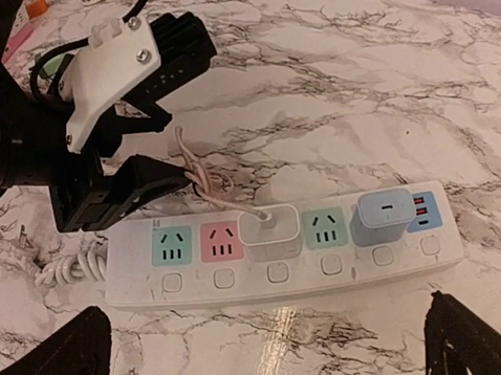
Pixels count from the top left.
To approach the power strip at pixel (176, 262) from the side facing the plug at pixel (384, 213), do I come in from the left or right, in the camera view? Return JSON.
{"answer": "right"}
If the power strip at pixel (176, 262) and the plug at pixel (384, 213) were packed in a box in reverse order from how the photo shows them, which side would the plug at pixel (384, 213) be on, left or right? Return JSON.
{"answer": "left"}
